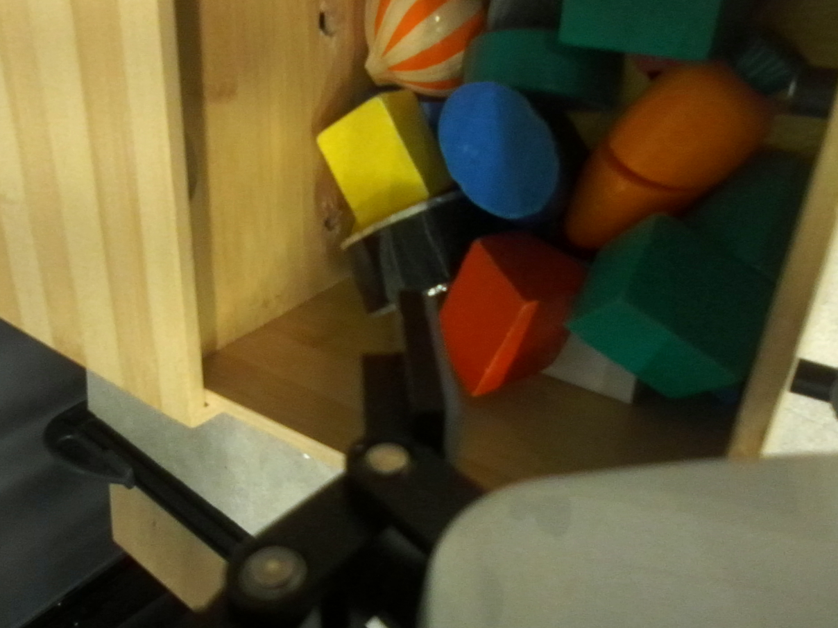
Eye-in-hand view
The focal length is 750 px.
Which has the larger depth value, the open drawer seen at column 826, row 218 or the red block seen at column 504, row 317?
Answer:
That's the red block.
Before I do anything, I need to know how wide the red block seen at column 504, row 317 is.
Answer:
4.1 centimeters
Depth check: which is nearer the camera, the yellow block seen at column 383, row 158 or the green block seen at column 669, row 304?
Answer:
Pretty sure it's the green block.
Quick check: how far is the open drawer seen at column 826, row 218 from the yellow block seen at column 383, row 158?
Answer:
Around 15.4 centimeters.
